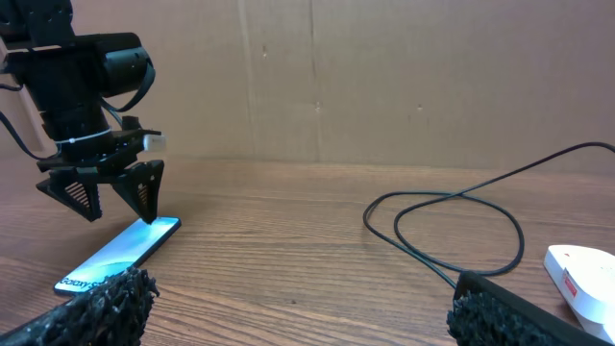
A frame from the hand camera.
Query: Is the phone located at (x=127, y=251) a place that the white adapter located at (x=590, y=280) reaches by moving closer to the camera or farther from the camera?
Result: farther
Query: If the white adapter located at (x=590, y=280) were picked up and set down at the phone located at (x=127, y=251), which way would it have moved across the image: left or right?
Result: left
